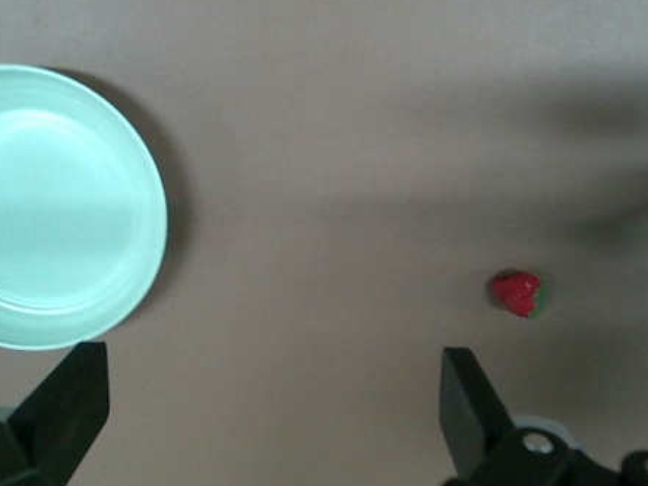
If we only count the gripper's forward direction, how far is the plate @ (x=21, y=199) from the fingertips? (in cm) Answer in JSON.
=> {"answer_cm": 23.9}
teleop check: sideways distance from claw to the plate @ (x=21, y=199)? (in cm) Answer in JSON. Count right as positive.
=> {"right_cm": -19.6}
